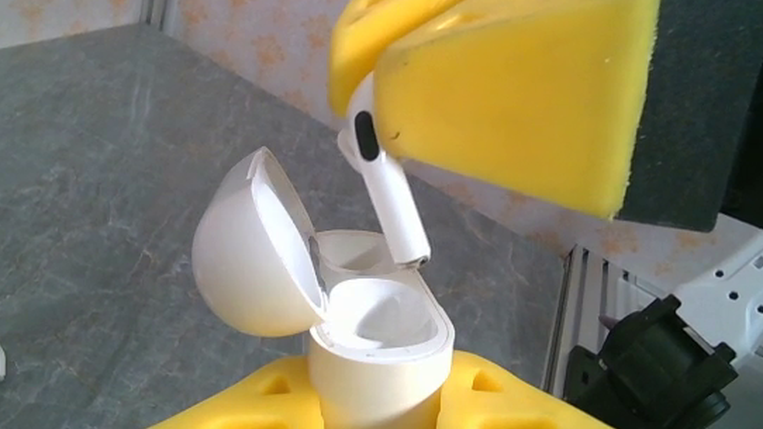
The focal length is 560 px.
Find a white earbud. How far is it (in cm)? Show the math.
Location: (387, 183)
Edge pixels: (351, 97), (408, 265)
Apparent span = sqrt((408 - 351)^2 + (265 - 97)^2) = 177 px
True span: about 2.8 cm
Distance from the camera = focal length * true span / apparent span = 560 * 2.8 / 177 = 8.9 cm
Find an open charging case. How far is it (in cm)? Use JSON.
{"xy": [356, 339], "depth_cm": 7.6}
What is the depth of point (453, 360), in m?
0.084
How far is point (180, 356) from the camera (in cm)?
40.9
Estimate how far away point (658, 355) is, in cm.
40.5
